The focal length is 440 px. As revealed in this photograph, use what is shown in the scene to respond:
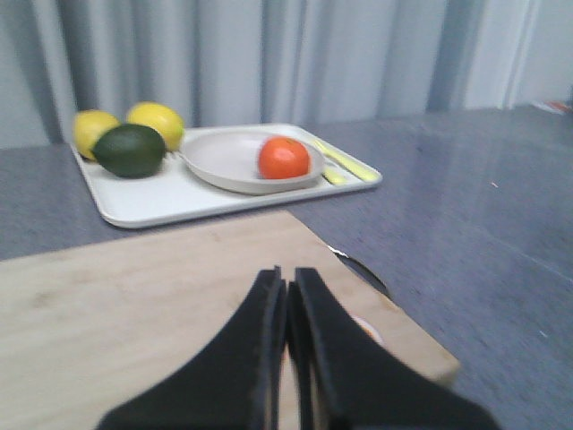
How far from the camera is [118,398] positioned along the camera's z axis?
256mm

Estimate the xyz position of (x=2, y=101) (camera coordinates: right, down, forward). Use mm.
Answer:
(-379, -124, 589)

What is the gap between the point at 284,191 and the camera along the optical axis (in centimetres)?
54.8

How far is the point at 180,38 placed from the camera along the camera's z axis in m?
0.695

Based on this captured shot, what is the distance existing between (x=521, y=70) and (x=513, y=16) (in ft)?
0.526

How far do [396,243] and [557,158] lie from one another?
0.527 meters

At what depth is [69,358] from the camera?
0.912 ft

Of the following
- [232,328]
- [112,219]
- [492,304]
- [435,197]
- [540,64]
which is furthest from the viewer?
[540,64]

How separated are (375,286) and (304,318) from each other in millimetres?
319

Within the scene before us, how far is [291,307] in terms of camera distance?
11.5 cm

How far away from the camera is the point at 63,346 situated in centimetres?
28.6

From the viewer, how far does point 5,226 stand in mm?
435

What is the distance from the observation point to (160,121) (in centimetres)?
61.5

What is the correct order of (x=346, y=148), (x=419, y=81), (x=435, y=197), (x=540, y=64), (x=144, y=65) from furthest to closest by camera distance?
(x=540, y=64)
(x=419, y=81)
(x=346, y=148)
(x=144, y=65)
(x=435, y=197)

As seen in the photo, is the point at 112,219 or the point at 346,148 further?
the point at 346,148

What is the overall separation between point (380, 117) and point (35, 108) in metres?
0.676

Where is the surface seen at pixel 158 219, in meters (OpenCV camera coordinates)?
(-0.133, 0.025, 0.455)

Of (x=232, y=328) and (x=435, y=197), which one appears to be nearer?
(x=232, y=328)

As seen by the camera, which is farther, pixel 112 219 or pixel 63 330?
pixel 112 219

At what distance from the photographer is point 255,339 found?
8.2 cm

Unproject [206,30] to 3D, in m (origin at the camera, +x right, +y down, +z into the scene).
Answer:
(-0.134, -0.272, 0.729)

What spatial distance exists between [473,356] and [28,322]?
0.321 meters

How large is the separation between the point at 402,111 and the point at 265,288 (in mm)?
986
